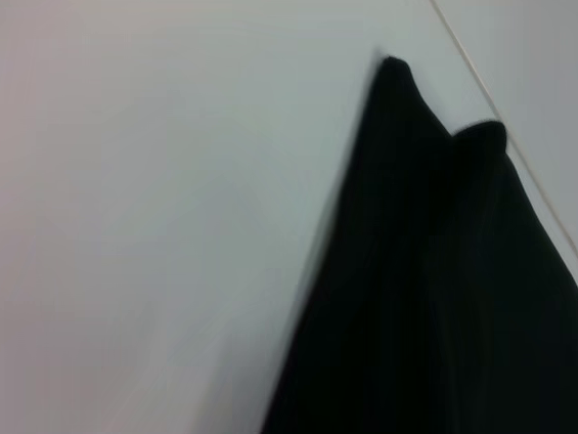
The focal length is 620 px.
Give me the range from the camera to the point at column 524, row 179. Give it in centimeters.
Roughly 39.6 centimeters.
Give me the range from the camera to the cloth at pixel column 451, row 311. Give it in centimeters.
Roughly 24.6 centimeters.
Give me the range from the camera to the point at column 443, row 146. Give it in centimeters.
Roughly 29.0 centimeters.
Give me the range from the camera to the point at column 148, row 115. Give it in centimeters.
Roughly 17.8 centimeters.
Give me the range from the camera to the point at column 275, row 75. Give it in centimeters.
Roughly 22.2 centimeters.
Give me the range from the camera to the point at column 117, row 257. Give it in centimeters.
Roughly 16.4 centimeters.
